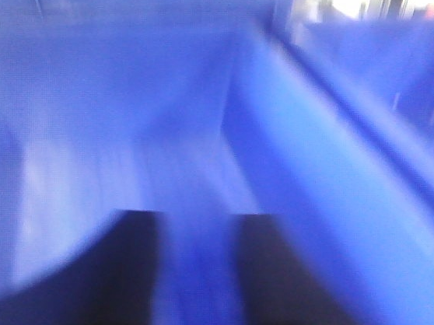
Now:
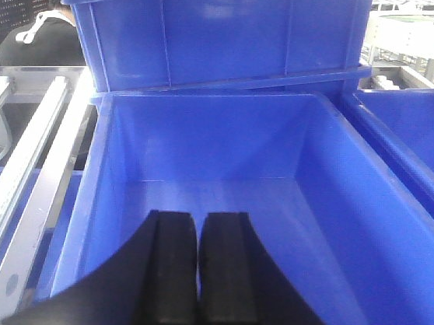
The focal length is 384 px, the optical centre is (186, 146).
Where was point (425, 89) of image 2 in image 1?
[368, 14]
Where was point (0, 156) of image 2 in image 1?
out of view
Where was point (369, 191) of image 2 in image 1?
[316, 148]
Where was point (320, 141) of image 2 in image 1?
[249, 84]
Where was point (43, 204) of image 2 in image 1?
out of view
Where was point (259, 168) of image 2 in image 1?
[177, 124]
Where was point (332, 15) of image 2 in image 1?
out of view
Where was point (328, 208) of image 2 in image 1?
[262, 170]
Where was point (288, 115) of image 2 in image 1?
[208, 53]
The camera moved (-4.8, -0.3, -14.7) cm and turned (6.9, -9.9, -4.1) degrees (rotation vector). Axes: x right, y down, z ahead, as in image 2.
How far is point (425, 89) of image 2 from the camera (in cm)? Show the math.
In image 1: (368, 14)
Lens distortion: small
Corrected for the turn = (368, 14) rotated by (-6.9, 9.9, 4.1) degrees = (458, 69)
Shift in x = 458 - 425 = 33 px
Pixels from centre = 458 - 186 = 272 px
Depth = (focal length · move right - pixels from centre · move ahead) / shift = (384 · (-4.8) - 272 · (-14.7)) / 33 = (-1843.2 - (-3998.4)) / 33 = 2155.2 / 33 = 65.3 cm
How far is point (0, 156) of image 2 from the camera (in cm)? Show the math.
In image 1: out of view, so can't triangulate
Depth by eye ≈ 125.7 cm
